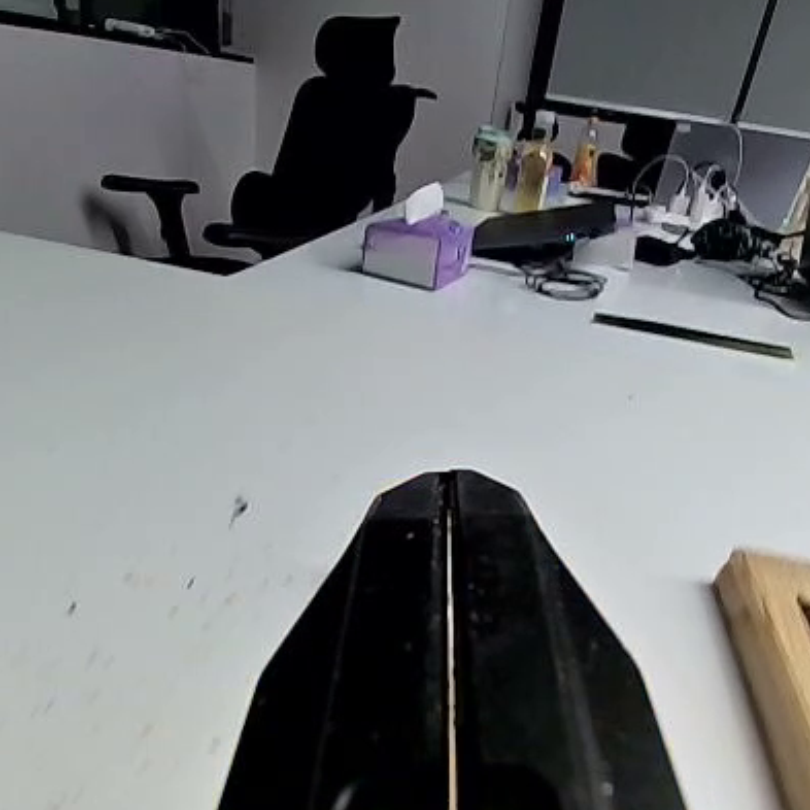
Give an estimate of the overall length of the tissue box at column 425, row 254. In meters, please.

0.126

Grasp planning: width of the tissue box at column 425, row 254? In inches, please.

2.7

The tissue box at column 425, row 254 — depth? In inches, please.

26.6

